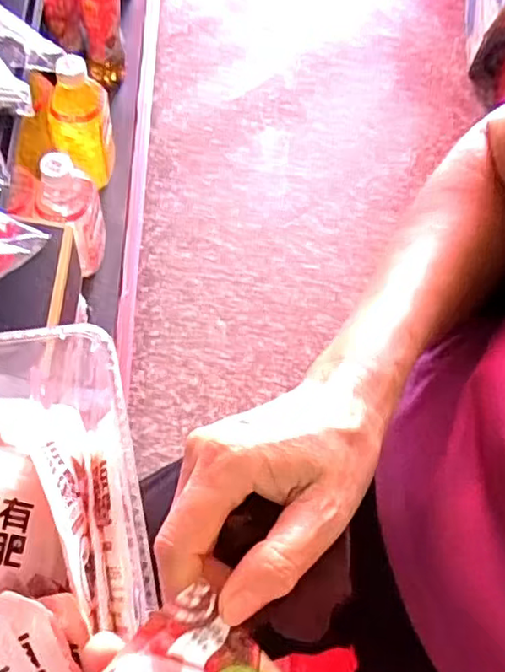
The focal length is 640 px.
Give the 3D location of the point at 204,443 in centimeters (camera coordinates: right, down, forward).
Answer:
(-1.9, 4.4, 25.6)

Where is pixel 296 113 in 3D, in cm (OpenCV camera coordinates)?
(8.1, -42.1, 126.0)

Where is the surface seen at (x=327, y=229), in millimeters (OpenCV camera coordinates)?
(134, -192, 1197)

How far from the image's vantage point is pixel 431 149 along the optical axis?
1.32 meters

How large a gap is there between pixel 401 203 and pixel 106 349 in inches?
39.85

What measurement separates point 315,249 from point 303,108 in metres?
0.30

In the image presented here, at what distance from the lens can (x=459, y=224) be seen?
0.37 meters

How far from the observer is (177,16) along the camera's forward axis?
51.86 inches

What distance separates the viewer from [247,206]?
1186mm

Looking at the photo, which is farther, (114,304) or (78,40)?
(78,40)

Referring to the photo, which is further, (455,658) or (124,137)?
(124,137)

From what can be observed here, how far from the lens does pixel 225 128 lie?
1.24m

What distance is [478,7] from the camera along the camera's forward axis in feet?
4.75

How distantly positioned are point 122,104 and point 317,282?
1.479 feet

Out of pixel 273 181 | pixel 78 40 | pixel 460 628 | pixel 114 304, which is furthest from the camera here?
pixel 273 181

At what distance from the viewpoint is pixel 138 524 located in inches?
11.63

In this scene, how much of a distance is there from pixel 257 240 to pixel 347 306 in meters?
0.20

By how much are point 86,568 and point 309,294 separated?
865 mm

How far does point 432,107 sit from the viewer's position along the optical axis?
4.481 feet

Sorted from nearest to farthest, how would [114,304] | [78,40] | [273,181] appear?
[114,304] < [78,40] < [273,181]

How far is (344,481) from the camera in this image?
26.2 cm

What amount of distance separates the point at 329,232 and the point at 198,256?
0.25 m

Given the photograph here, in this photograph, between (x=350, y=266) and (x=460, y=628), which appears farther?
(x=350, y=266)
